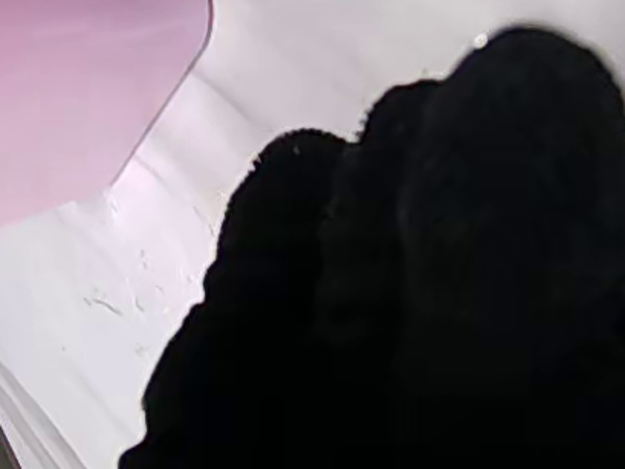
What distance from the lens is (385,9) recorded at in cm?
15.6

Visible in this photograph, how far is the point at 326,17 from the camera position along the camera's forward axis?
0.553 feet

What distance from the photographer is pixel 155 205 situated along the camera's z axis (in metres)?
0.246

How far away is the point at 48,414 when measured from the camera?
400 millimetres

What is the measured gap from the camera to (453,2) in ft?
0.474

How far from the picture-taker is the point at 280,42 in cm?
18.1

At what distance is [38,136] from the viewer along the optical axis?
0.648ft

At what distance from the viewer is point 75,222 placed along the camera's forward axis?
0.298m

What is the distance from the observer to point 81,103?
196mm
